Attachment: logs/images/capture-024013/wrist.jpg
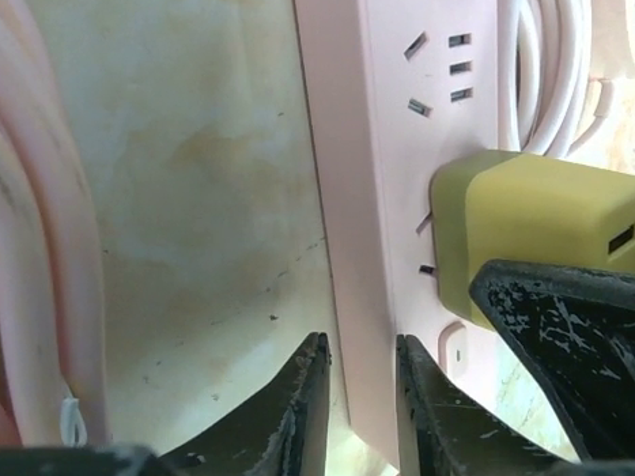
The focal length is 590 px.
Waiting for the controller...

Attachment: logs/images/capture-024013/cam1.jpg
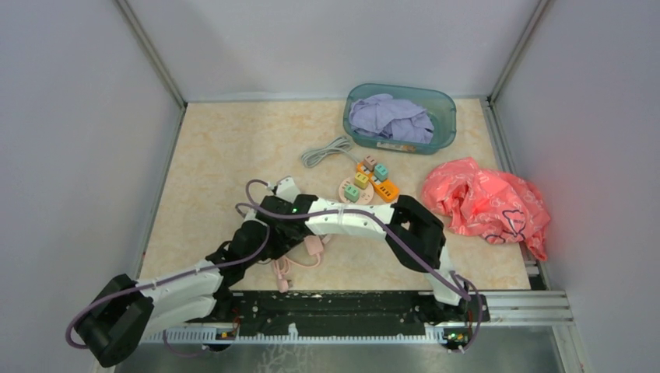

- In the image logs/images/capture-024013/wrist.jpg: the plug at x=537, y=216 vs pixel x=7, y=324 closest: pixel x=7, y=324
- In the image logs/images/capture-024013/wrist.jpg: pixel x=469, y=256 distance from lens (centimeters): 13.9
